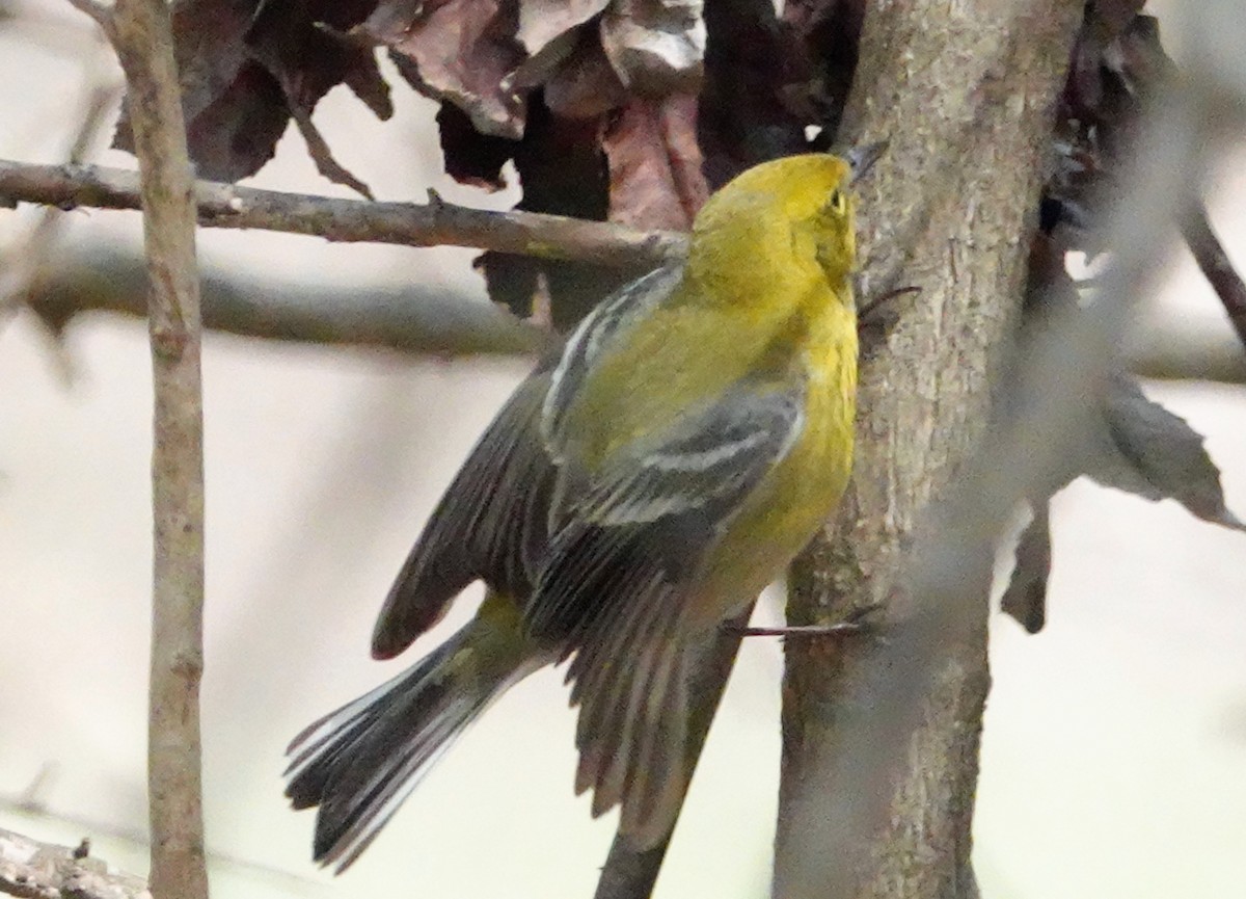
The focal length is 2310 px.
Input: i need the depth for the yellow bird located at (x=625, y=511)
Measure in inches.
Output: About 12.7 in.
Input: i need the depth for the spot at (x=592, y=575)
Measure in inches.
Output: About 12.4 in.
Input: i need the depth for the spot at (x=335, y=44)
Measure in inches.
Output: About 12.9 in.
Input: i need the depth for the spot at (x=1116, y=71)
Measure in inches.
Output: About 12.8 in.
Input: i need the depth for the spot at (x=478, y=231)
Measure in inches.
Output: About 12.2 in.
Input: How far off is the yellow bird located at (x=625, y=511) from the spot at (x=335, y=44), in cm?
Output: About 7.8 cm apart.
